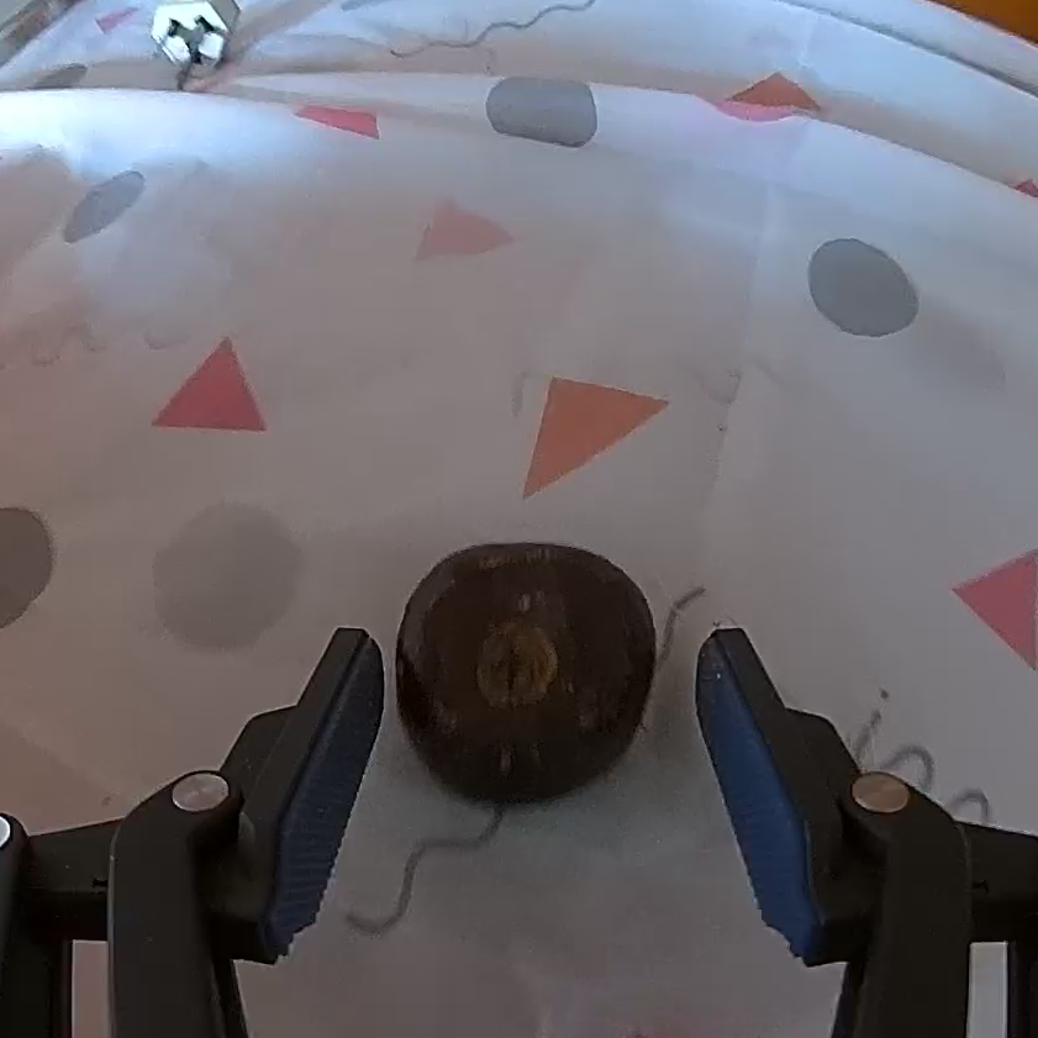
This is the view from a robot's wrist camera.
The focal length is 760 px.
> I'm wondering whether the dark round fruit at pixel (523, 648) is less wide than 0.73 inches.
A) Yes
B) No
B)
